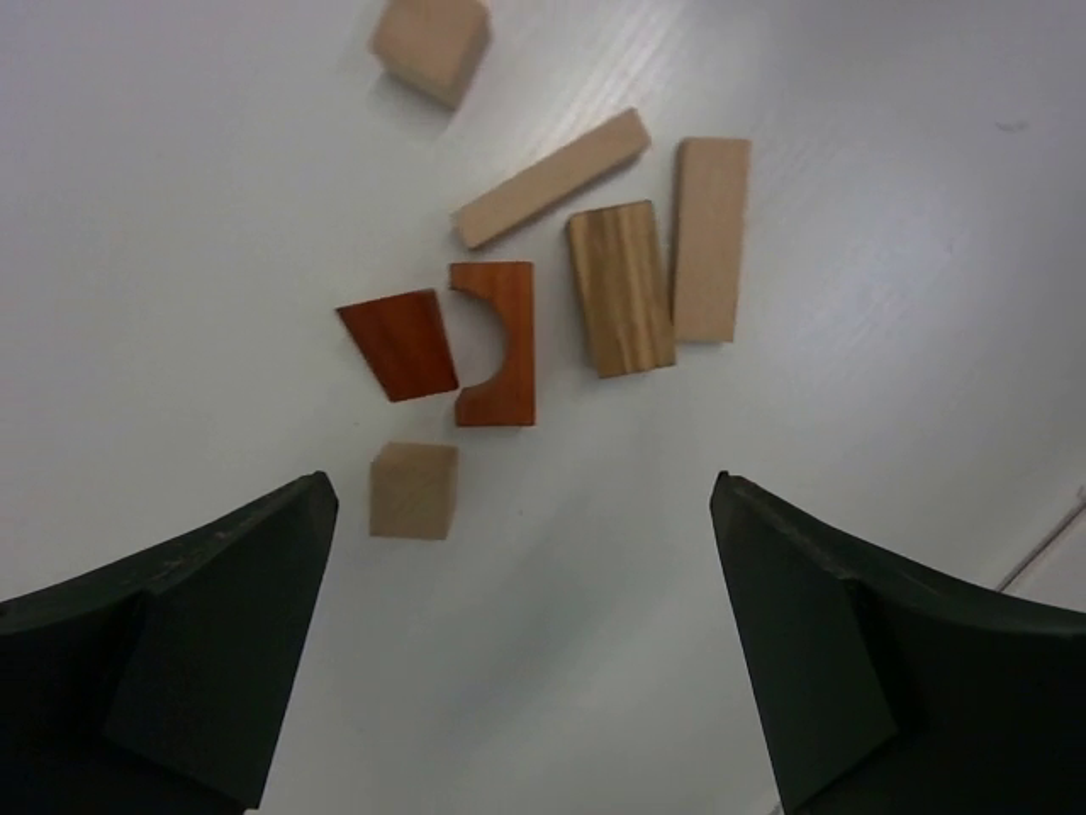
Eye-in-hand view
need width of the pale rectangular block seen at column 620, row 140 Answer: 1.6 cm
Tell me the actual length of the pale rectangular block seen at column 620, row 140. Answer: 7.7 cm
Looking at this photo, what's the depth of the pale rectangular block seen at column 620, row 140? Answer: 23.8 cm
